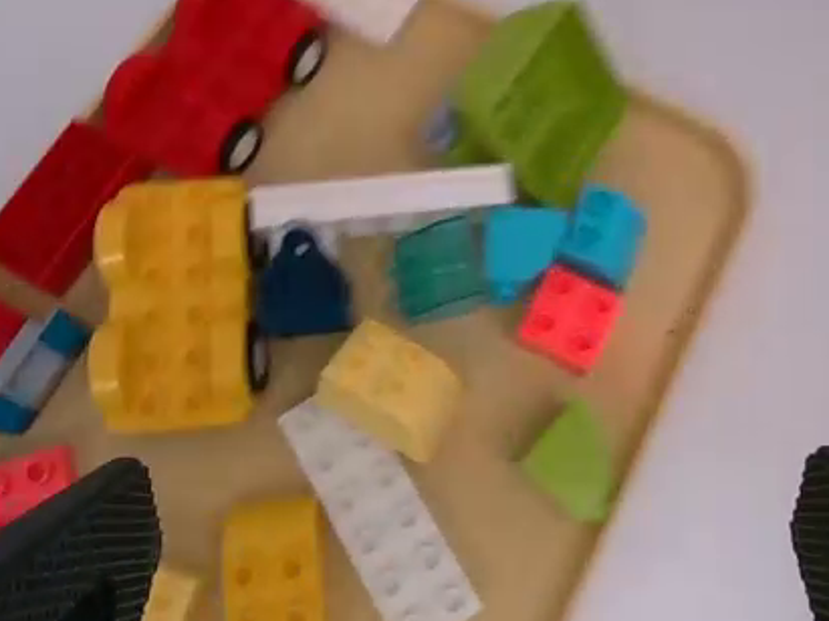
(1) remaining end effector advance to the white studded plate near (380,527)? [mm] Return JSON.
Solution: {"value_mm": 140}
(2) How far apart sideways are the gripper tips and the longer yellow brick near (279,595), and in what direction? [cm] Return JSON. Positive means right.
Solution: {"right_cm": -6.9}
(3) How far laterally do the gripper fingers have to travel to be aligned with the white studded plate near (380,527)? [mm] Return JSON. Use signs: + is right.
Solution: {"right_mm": -36}
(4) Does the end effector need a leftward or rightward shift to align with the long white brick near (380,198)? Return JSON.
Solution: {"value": "left"}
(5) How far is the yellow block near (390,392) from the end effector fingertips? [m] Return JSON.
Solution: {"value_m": 0.195}
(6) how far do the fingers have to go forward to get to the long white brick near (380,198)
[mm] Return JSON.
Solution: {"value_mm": 201}
